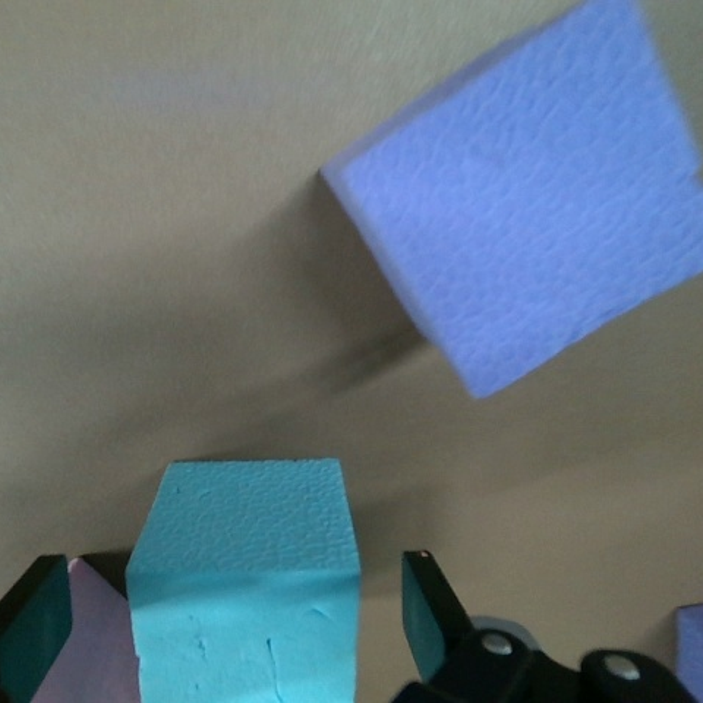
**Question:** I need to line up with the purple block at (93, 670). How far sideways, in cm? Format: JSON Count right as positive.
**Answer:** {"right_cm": -4.7}

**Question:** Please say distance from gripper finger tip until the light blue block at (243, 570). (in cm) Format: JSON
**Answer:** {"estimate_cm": 2.8}

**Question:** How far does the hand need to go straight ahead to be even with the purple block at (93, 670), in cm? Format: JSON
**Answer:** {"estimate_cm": 1.2}

